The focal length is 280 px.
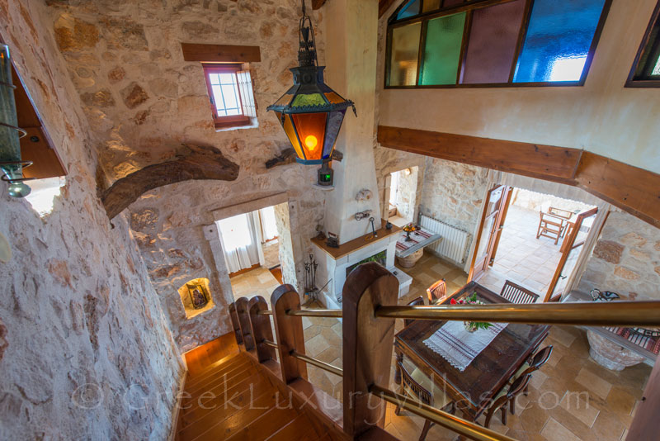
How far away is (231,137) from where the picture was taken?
323cm

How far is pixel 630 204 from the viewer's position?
1.84 m

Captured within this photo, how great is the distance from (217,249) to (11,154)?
9.08ft

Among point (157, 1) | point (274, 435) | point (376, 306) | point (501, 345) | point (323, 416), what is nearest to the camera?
point (376, 306)

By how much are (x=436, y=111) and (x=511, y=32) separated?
0.96 m

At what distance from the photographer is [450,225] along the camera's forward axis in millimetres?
5684

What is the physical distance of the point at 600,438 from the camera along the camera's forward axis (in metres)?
2.95

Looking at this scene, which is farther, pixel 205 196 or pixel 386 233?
pixel 386 233

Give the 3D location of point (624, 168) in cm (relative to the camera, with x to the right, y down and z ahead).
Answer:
(203, -36, 191)

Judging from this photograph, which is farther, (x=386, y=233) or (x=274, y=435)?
(x=386, y=233)

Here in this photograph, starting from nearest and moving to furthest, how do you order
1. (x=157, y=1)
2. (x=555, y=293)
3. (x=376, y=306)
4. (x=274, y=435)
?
(x=376, y=306)
(x=274, y=435)
(x=157, y=1)
(x=555, y=293)

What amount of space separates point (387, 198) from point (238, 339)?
350 centimetres

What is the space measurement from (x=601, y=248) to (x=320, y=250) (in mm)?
3895

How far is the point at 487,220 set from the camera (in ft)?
16.3

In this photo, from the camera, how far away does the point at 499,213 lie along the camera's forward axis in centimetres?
516

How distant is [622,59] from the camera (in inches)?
77.8

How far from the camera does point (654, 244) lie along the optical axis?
3.32 m

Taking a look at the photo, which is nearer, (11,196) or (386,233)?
(11,196)

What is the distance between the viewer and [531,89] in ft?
8.41

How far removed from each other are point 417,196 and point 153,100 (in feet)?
16.1

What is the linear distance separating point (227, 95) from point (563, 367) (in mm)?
5517

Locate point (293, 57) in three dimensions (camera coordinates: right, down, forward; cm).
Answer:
(-44, -196, 332)

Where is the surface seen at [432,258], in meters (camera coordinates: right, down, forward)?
(2.26, 0.82, 6.07)
